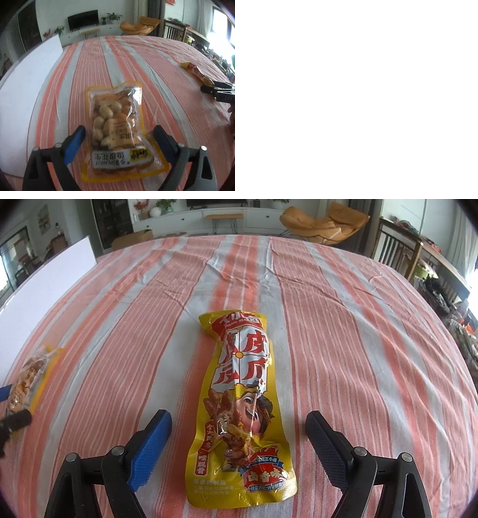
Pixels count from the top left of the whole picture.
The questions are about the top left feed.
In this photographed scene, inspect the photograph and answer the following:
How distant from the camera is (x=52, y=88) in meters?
0.176

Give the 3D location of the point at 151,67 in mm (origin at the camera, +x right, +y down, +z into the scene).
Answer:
(82, -70, 206)

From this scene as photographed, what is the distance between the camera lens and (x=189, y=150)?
0.158 ft

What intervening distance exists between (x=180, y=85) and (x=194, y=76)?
0.094 m

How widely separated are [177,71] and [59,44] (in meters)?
0.451

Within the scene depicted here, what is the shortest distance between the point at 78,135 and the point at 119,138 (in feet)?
0.152

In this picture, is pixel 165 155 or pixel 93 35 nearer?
pixel 165 155

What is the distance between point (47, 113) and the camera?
0.132 metres

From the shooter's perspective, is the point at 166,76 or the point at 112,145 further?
the point at 166,76

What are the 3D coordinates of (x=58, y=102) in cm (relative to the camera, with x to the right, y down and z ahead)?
(-11.3, 1.1, 14.7)

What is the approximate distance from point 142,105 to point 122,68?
10.4cm

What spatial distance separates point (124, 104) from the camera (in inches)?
4.48

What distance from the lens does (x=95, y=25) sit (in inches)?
77.39

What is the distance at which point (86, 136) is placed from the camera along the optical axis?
107 mm

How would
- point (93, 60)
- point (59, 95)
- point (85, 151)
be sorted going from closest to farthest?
point (85, 151) < point (59, 95) < point (93, 60)

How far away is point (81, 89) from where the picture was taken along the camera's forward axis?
16.5cm

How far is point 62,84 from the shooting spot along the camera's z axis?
7.07 inches
